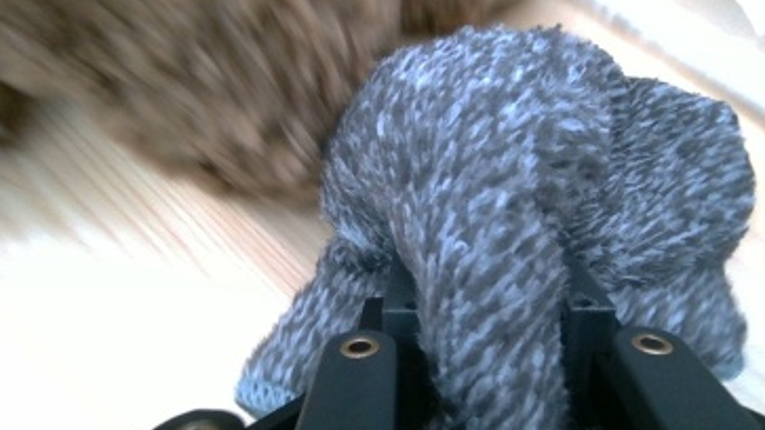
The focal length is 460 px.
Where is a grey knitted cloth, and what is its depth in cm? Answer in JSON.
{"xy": [515, 157], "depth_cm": 7.6}
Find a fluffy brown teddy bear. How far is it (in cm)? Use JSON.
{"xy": [216, 72], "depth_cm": 10.7}
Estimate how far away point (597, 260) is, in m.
0.094
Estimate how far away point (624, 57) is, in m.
0.163
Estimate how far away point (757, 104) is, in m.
0.156
